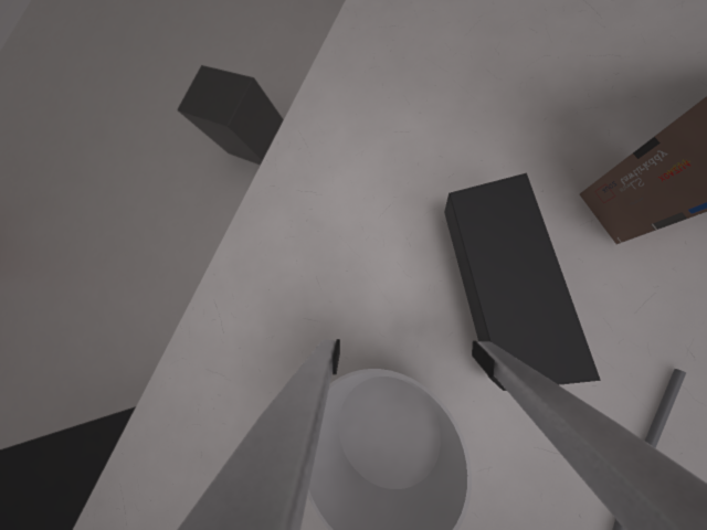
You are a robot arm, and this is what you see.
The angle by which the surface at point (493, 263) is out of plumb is 90°.
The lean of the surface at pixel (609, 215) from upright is 0°.
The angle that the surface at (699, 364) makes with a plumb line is 90°.
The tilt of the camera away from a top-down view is 18°.
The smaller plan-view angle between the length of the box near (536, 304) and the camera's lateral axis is 80°.
